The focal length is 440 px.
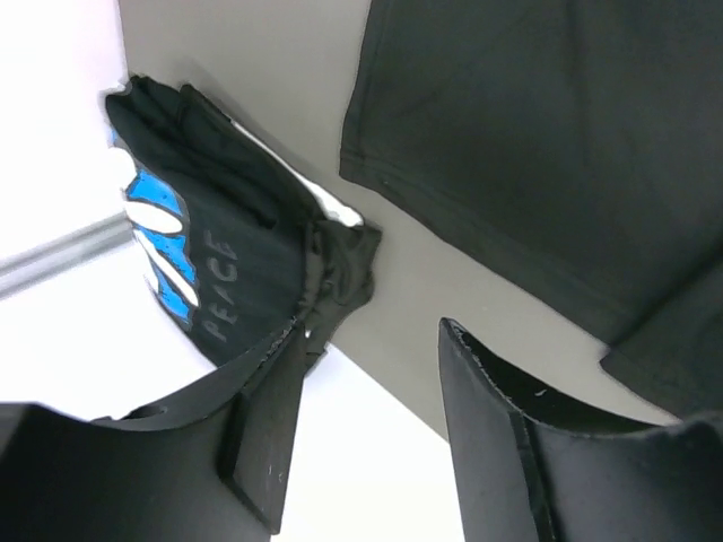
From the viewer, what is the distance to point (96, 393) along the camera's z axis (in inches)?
16.27

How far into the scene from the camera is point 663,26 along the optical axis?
171 millimetres

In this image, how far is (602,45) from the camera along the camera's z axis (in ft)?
0.611

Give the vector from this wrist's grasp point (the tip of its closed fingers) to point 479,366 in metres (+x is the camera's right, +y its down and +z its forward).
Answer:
(0.024, 0.002, -0.050)

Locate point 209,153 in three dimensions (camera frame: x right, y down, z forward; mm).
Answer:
(-113, -85, 315)

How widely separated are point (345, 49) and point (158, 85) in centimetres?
14.8

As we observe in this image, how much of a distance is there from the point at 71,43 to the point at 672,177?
0.462 meters

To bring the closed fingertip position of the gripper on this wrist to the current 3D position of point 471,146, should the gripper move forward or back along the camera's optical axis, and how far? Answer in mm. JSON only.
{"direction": "forward", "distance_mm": 96}

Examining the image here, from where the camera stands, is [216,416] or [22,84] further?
[22,84]

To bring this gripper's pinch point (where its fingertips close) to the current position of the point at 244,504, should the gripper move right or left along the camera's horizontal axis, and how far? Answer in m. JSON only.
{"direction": "left", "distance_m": 0.023}

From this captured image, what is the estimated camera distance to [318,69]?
28.4 centimetres

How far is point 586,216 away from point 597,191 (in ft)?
0.047

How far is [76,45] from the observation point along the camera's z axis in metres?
0.383

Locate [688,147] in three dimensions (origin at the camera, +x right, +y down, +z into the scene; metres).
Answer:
(0.136, -0.053, 0.185)

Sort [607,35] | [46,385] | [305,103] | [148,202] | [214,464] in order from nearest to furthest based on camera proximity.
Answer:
1. [214,464]
2. [607,35]
3. [305,103]
4. [148,202]
5. [46,385]

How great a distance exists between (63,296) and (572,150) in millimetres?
500

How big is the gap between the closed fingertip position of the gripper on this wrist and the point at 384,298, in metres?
0.205

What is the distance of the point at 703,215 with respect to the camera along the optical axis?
19.4cm

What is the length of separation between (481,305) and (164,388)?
322mm

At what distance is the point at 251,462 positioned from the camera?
0.084 meters

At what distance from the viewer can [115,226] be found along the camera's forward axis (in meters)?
0.517

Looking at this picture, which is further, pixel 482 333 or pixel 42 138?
pixel 42 138

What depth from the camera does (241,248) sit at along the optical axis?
33.0 centimetres

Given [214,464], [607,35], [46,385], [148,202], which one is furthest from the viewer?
[46,385]

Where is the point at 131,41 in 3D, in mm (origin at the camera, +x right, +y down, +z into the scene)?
(-214, -209, 396)

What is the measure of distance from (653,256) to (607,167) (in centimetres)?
5.0
